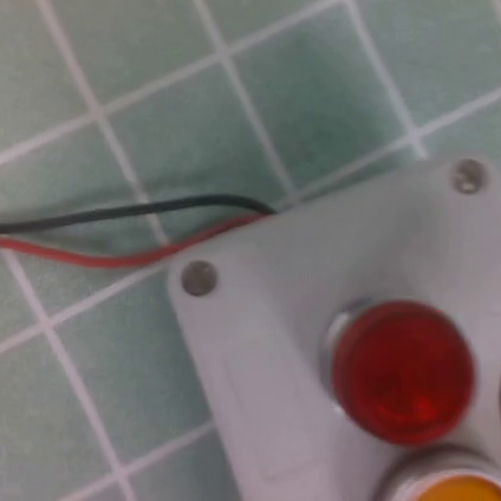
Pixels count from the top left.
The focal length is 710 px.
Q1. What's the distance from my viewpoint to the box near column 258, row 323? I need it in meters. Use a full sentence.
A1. The box near column 258, row 323 lies at roughly 0.142m from the camera.

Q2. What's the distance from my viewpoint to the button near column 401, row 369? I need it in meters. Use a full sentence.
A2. The button near column 401, row 369 lies at roughly 0.127m from the camera.

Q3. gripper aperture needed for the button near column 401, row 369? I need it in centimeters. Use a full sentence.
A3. To grasp the button near column 401, row 369, the gripper must open about 2.9cm.

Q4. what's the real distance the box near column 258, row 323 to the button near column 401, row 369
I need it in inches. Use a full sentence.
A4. The distance from the box near column 258, row 323 to the button near column 401, row 369 is 1.2in.

